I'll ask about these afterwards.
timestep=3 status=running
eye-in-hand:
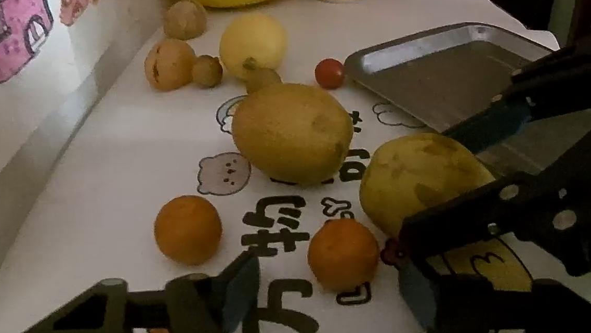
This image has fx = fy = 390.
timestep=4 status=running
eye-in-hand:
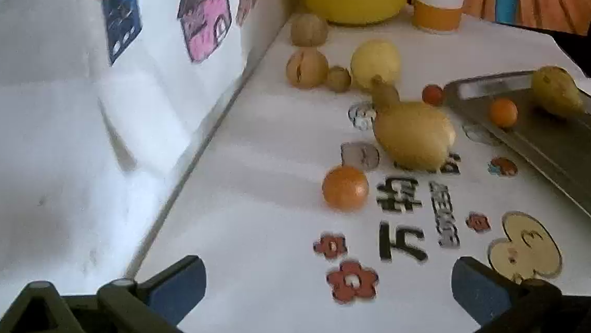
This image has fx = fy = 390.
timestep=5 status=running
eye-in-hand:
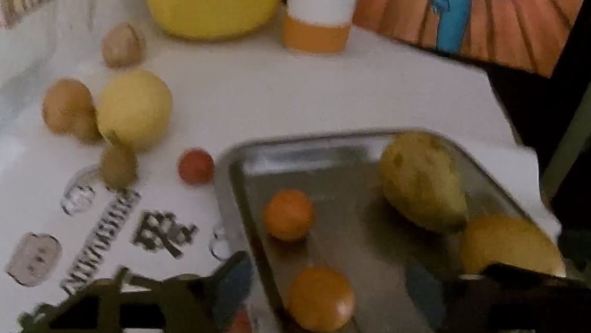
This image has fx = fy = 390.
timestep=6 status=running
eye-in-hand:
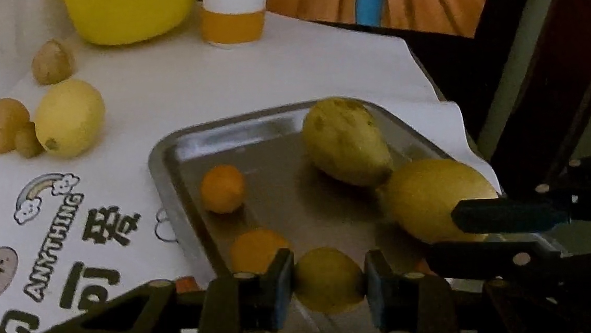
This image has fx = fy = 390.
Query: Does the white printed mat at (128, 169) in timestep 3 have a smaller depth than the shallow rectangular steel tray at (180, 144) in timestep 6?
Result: yes
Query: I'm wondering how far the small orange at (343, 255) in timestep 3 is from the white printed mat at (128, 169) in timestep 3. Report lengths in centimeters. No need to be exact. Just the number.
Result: 16
